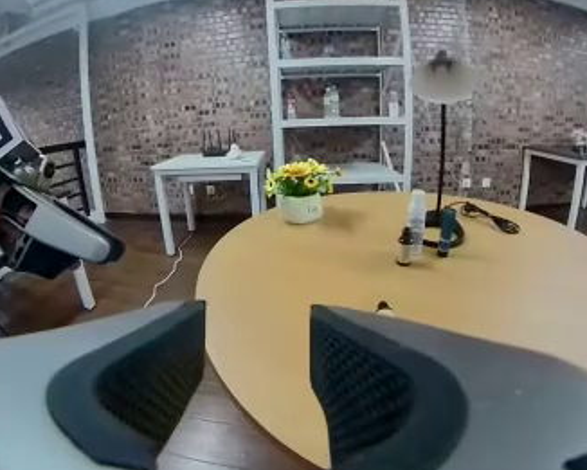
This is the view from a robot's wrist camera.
Operator: Can you tell how much farther the camera is from pixel (182, 170) than from pixel (288, 289), in meters? Tell me briefly.
Robot: Around 1.34 m, I think.
Operator: Can you tell how much farther the camera is from pixel (22, 94) than from pixel (101, 299), in meters? Tell me briefly.
Robot: Around 0.71 m, I think.
Operator: Can you tell how much farther the camera is from pixel (231, 81) than from pixel (256, 328), in meters? Tell me briefly.
Robot: Around 1.87 m, I think.
Operator: does pixel (78, 310) exceed 1 m in distance from the camera
True or false?
Robot: true
Operator: What is the distance between pixel (256, 328) and pixel (101, 299), measured point to point, in meters? Answer in a sentence.
Robot: They're about 1.72 m apart.
Operator: What's the 3D distance pixel (78, 310) to pixel (22, 94), in meters? Tell me briefly.
Robot: Roughly 3.42 m.
